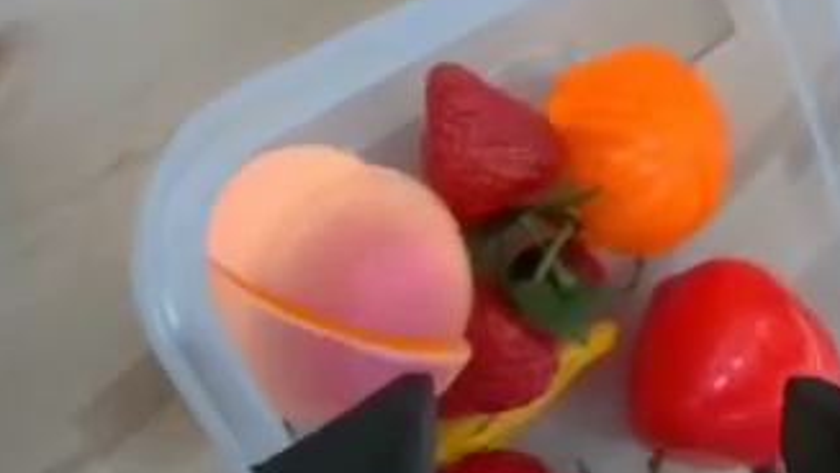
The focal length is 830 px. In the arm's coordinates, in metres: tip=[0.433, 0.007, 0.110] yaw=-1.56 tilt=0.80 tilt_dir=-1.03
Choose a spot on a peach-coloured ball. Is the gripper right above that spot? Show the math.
Peach-coloured ball: pixel (340, 263)
Going straight down, the gripper lands at: (292, 362)
Error right in the picture ≈ -0.014 m (measured in the arm's xy plane; from this camera angle, the point appears right of the landing spot)
Error up in the picture ≈ 0.020 m
Picture right, in the arm's axes = (cos(yaw), sin(yaw)) = (cos(-1.56), sin(-1.56)) = (0.011, -1.000)
Picture up, in the arm's axes = (-sin(yaw), cos(yaw)) = (1.000, 0.011)
Move = error right * picture right + error up * picture up = -0.014 * (0.011, -1.000) + 0.020 * (1.000, 0.011) = (0.020, 0.014) m
Goal = tip + move = (0.433, 0.007) + (0.020, 0.014) = (0.453, 0.021) m
Length of the move = sqrt(0.020^2 + 0.014^2) = 0.024 m
Lined up (within 0.02 m)? 0.024 >= 0.02, so no
